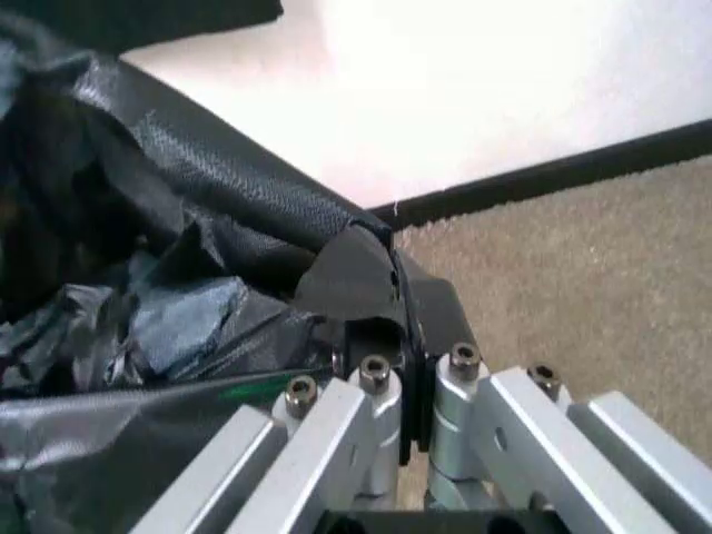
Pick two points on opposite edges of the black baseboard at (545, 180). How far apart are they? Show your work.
True span ≈ 4.4 cm
Edge pixels: (541, 164), (548, 192)
Span in the image = √((548 - 541)² + (192 - 164)²) = 29 px
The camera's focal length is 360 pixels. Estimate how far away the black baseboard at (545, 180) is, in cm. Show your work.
Depth = focal length × true span / span in the image = 360 × 4.4 / 29 = 54.6 cm
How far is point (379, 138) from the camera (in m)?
0.51
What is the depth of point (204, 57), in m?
0.42
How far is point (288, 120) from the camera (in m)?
0.49
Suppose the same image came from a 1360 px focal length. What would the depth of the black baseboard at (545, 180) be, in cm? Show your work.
Depth = focal length × true span / span in the image = 1360 × 4.4 / 29 = 206.3 cm
